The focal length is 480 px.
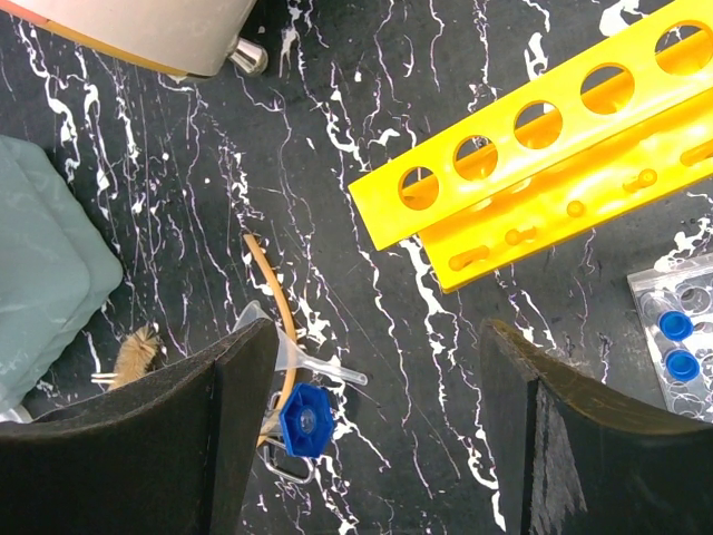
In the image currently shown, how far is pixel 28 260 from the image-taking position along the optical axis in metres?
0.38

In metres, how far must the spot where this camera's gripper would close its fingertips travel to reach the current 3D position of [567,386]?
0.07

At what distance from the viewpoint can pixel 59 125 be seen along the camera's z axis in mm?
481

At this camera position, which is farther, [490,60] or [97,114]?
[97,114]

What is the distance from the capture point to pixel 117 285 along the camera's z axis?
0.46m

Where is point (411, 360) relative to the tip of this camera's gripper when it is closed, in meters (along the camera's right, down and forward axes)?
(0.035, 0.049, 0.203)

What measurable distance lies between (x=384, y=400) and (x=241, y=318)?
140mm

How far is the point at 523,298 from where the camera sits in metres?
0.31

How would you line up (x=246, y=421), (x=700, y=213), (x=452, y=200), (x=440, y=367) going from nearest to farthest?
(x=246, y=421)
(x=452, y=200)
(x=700, y=213)
(x=440, y=367)

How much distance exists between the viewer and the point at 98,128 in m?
0.46

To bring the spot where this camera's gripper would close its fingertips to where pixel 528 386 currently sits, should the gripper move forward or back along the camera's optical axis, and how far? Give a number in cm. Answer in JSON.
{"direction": "back", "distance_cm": 5.8}

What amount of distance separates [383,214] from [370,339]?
0.14m

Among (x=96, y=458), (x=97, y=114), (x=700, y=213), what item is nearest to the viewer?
(x=96, y=458)

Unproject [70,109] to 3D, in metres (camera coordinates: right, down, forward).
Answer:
(-0.264, -0.146, 0.472)

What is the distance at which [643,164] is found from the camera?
10.29 inches

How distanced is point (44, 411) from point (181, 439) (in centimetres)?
56.2

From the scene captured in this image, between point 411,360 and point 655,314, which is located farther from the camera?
point 411,360

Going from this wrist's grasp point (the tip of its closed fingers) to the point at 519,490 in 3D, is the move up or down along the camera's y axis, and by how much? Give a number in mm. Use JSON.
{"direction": "down", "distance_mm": 29}

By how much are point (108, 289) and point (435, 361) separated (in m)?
0.31

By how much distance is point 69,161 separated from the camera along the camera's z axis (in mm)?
481

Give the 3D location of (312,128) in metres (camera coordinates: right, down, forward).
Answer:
(-0.032, -0.103, 0.366)

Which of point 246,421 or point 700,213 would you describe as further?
point 700,213

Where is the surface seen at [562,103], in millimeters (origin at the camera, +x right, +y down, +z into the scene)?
(91, -73, 207)

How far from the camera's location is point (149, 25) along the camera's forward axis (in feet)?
0.80

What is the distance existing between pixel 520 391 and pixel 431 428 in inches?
10.75

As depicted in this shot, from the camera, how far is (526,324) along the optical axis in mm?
313

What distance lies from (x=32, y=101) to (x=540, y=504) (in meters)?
0.57
